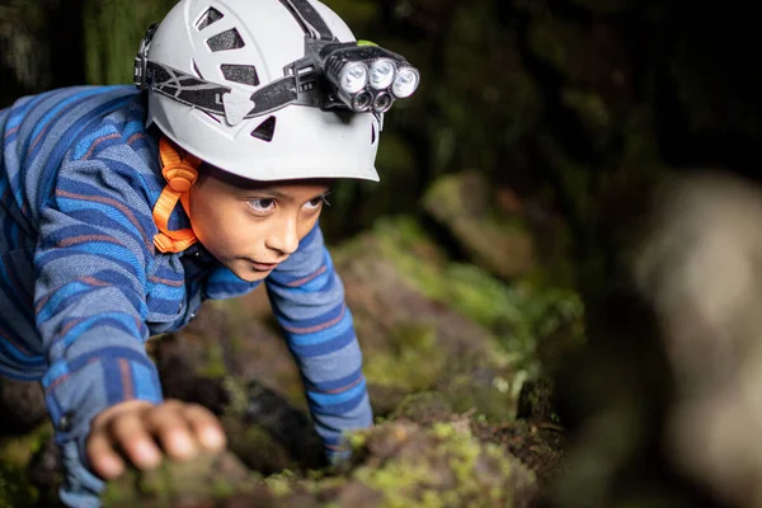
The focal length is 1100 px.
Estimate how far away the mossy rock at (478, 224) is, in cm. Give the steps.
Endpoints: (439, 177), (530, 271)
Real size ~ 26.7 cm
Apparent size = sqrt((530 - 439)**2 + (271 - 177)**2) = 131 px
Distance from the camera = focal length * real size / apparent size = 1100 * 26.7 / 131 = 224.2 cm
